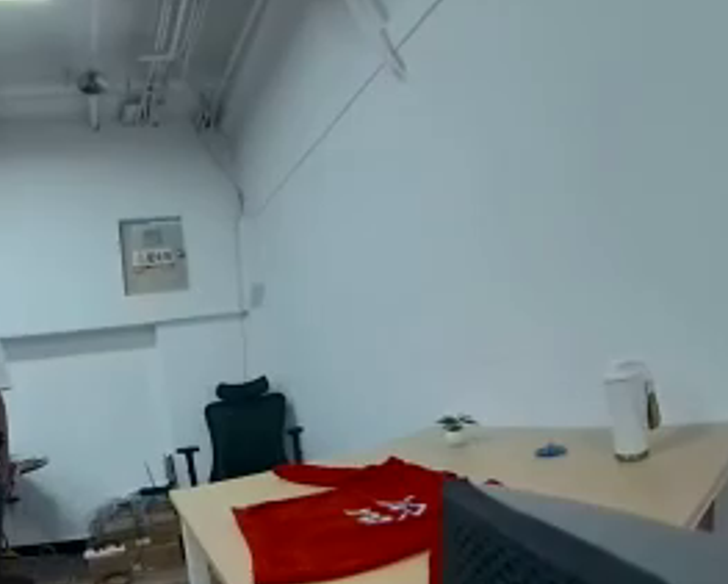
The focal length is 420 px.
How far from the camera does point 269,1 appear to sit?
6.800 feet

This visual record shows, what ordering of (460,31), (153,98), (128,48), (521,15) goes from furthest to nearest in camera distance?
1. (153,98)
2. (128,48)
3. (460,31)
4. (521,15)

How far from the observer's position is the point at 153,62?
7.097ft

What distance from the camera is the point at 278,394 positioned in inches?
98.63

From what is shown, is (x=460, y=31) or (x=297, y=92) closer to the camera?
(x=460, y=31)

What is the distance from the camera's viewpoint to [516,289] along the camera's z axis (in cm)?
129.7

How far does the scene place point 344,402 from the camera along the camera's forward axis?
208.0 centimetres

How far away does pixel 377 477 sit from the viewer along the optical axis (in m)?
0.975

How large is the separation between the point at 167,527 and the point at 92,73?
2.667m

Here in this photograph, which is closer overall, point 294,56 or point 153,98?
point 294,56

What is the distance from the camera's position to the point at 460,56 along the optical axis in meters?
1.315

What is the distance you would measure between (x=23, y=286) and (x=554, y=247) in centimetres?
266.6

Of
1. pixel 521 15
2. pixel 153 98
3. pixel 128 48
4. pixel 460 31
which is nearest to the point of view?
pixel 521 15

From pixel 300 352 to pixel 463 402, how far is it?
1155 millimetres

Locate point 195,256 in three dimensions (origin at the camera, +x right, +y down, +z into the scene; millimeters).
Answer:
(-1120, -247, 2668)

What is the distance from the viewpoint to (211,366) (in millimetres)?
2596

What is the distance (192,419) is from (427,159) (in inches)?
80.90

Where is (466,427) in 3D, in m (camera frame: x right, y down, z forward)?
(0.309, 0.388, 1.257)

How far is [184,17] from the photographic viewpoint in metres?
1.962

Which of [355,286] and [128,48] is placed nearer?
[355,286]

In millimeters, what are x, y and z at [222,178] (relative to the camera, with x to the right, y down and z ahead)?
(-996, -846, 2897)

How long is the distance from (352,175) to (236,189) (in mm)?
1398

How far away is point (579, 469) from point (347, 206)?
4.568ft
